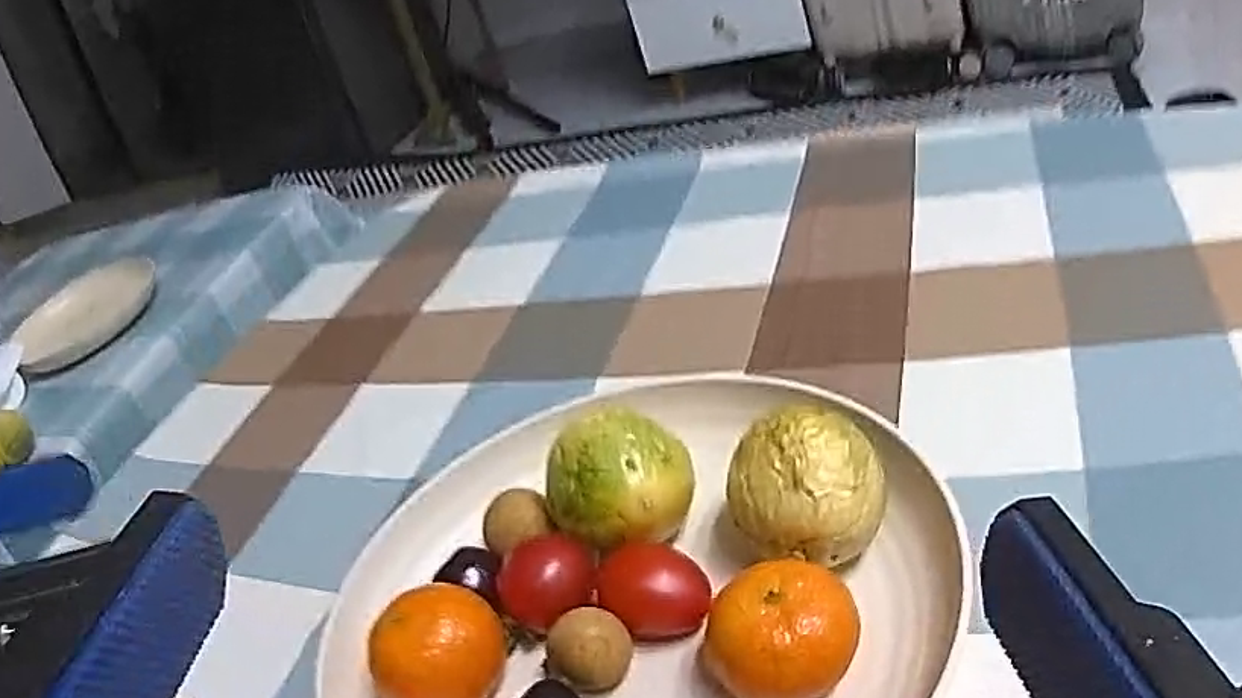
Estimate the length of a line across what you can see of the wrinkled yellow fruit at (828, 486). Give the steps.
Real size ≈ 4.8 cm
Endpoints: (728, 468), (885, 496)
Size in the image = √((885 − 728)² + (496 − 468)²) = 159 px
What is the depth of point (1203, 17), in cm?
171.7
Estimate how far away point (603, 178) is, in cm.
60.1
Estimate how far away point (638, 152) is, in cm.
192.2
